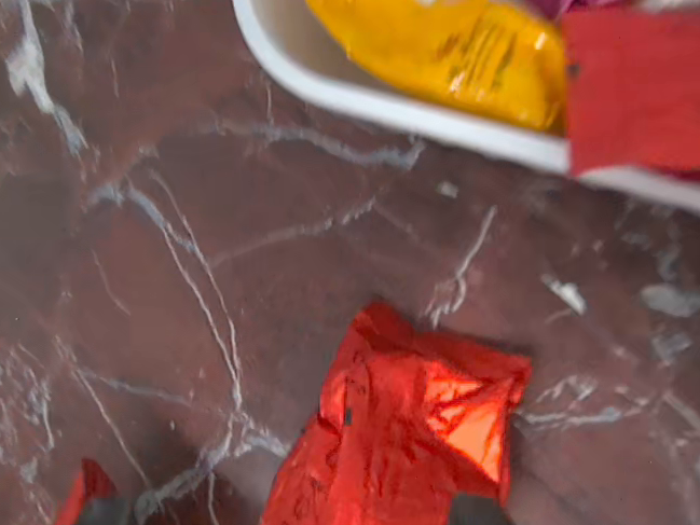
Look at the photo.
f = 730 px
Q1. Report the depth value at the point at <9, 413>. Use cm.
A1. 29.8 cm.

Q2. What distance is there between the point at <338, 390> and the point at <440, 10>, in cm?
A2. 11.0 cm.

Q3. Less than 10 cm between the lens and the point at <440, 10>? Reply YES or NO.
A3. NO.

